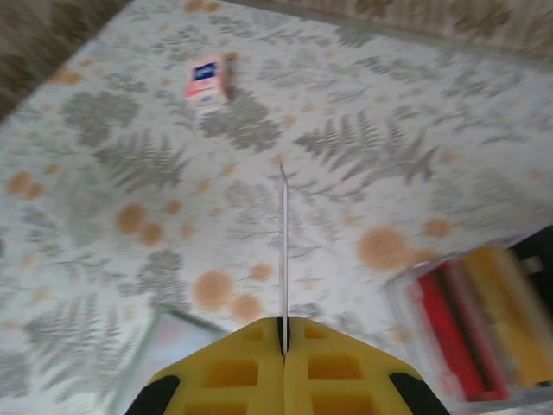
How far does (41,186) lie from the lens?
46.6cm

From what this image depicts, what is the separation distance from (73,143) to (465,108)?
1.720 feet

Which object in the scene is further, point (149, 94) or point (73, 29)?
point (73, 29)

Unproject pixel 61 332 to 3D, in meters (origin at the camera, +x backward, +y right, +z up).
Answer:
(-0.357, -0.233, -0.134)

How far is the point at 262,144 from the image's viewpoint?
41.1 centimetres

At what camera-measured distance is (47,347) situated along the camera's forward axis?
1.157ft

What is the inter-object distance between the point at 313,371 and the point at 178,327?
0.286 metres

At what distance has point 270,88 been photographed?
45.1 centimetres

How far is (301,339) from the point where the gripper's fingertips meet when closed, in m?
0.017

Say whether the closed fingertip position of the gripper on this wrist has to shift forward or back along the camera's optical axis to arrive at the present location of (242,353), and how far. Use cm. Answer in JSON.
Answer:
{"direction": "back", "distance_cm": 2.2}

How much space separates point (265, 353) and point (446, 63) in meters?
0.441

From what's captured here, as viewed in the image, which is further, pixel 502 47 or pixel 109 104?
pixel 109 104

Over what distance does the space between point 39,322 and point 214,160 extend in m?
0.267

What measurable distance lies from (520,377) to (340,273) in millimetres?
151

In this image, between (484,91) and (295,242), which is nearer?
(295,242)

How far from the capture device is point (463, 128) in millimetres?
359

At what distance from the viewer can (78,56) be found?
598mm

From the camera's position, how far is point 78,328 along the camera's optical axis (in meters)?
0.355

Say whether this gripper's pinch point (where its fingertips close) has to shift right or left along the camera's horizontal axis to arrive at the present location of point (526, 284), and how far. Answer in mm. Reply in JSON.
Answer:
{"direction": "right", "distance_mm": 166}

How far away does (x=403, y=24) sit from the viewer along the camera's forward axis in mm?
454

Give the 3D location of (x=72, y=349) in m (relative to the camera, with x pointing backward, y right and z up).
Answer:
(-0.345, -0.214, -0.147)

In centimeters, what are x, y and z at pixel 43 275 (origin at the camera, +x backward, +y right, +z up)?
(-39.6, -28.0, -8.1)

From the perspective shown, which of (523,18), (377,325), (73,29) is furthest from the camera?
(73,29)

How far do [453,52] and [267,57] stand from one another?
0.243m

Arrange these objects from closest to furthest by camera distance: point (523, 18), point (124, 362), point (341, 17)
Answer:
point (124, 362) → point (523, 18) → point (341, 17)

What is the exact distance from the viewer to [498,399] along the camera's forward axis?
212 millimetres

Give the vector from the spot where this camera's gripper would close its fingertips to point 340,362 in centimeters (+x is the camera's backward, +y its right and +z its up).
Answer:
(2.2, 1.2, 0.3)
